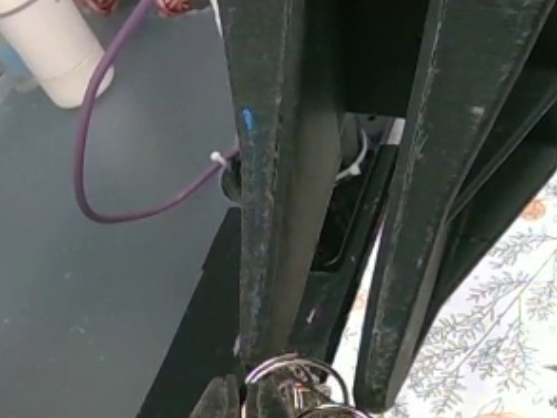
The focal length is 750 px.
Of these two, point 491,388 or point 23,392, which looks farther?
point 23,392

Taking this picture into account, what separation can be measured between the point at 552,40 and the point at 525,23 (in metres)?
0.04

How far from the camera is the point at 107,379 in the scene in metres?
0.54

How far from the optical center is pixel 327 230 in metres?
0.56

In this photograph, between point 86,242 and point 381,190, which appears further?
point 86,242

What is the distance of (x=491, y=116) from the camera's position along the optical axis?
0.414 feet

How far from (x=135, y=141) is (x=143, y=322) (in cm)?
22.6

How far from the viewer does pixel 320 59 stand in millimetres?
154

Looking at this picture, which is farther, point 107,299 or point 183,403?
point 107,299

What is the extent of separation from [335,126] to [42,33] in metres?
0.64

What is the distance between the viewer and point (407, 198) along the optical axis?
0.13m

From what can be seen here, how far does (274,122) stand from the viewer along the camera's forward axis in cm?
13.8

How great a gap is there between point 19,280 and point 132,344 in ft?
0.52

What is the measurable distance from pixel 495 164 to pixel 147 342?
438mm

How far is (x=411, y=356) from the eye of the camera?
0.14 metres

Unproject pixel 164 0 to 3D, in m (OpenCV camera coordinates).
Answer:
(-0.126, -0.227, 0.848)

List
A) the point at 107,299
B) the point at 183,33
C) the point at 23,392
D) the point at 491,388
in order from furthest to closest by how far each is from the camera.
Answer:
the point at 183,33 → the point at 107,299 → the point at 23,392 → the point at 491,388

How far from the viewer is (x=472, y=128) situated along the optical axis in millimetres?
127

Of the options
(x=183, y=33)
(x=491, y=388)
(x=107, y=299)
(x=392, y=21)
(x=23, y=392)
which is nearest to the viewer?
(x=392, y=21)

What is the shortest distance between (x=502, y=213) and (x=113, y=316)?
45.8cm

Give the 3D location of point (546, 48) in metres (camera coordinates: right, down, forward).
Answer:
(0.053, -0.032, 0.155)

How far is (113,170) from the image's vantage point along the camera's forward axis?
711mm

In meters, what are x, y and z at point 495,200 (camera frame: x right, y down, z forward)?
(0.047, -0.002, 0.167)
